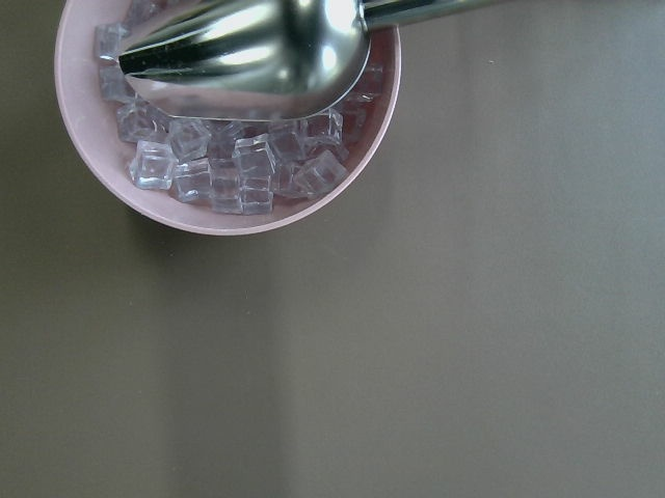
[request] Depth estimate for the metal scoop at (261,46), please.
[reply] It's about 0.262 meters away.
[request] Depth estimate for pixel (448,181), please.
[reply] It's about 0.368 meters away.
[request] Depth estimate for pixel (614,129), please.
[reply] It's about 0.366 meters away.
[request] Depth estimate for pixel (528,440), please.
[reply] It's about 0.367 meters away.
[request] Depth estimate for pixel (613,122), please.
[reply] It's about 0.366 meters away.
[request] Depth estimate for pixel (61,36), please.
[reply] It's about 0.277 meters away.
